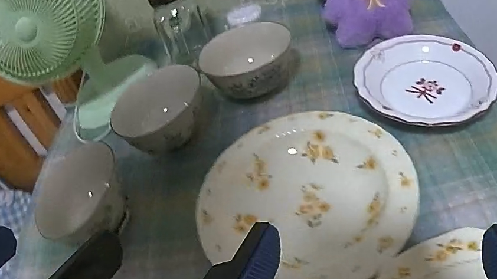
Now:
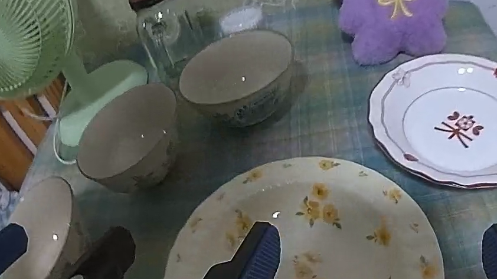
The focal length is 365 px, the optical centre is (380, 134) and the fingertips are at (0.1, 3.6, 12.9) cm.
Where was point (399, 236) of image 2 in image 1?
[383, 161]
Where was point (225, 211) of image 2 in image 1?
[244, 156]
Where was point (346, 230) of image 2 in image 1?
[341, 163]
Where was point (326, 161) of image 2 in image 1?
[322, 114]
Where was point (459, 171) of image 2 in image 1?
[426, 117]
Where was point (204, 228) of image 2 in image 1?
[228, 169]
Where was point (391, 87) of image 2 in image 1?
[370, 60]
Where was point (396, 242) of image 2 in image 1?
[381, 165]
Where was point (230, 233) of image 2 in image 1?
[249, 172]
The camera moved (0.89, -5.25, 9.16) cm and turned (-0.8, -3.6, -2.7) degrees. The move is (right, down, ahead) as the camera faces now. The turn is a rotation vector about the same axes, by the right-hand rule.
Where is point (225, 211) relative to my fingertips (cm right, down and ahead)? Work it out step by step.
Same point in image 1: (244, 156)
Lens distortion: too large to triangulate
Estimated depth: about 27.4 cm
Right of the camera: about -12.7 cm
Down from the camera: about 6.3 cm
From the fingertips = (right, down, depth) - fingertips = (-12.7, 6.3, 27.4) - (0.1, 3.6, 12.9) = (-12.8, 2.7, 14.5) cm
Between the fingers? no
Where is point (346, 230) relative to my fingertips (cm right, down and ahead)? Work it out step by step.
Same point in image 1: (341, 163)
Lens distortion: small
Corrected for the turn = (341, 163) rotated by (0.8, 3.6, 2.7) degrees = (363, 156)
Disparity in y = 156 - 230 = -74 px
Pixels from centre = 156 - 134 = 22 px
Depth = (focal length * move down - pixels from centre * move ahead) / disparity = (365 * (-5.25) - 22 * 9.16) / (-74) = (-1916.25 - 201.52) / (-74) = -2117.77 / (-74) = 28.6 cm
Right of the camera: about -2.7 cm
Down from the camera: about 7.7 cm
From the fingertips = (right, down, depth) - fingertips = (-2.7, 7.7, 28.6) - (0.1, 3.6, 12.9) = (-2.8, 4.1, 15.7) cm
Between the fingers? no
